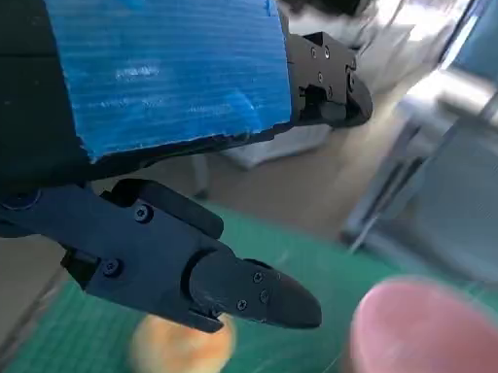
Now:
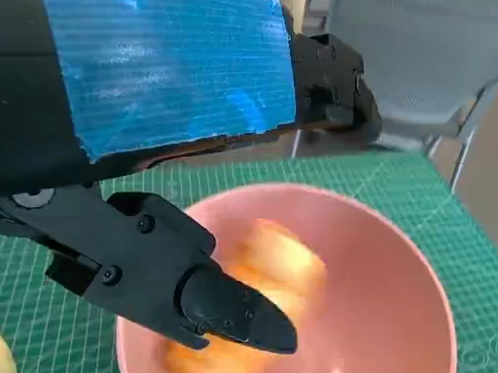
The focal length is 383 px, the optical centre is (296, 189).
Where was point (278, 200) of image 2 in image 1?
[417, 297]
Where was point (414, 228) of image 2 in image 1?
hidden
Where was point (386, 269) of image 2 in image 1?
out of view
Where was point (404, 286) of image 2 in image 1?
out of view
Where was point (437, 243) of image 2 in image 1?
out of view
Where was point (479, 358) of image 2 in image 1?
out of view
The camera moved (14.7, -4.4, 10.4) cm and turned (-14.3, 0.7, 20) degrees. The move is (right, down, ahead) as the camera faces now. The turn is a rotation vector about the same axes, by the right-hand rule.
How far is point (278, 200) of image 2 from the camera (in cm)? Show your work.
Same point in image 1: (417, 297)
Lens distortion: small
Corrected for the turn = (417, 297) rotated by (14.3, -0.7, -20) degrees = (422, 155)
Parallax in x = 422 − 278 = 144 px
Pixels from centre = 422 − 296 = 126 px
Depth = (focal length × move right − pixels from centre × move ahead) / parallax = (383 × 14.7 − 126 × 10.4) / 144 = (5630.1 − 1310.4) / 144 = 4319.7 / 144 = 30.0 cm
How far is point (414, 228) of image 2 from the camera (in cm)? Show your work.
Same point in image 1: hidden, so can't triangulate
Depth ≈ 41.1 cm
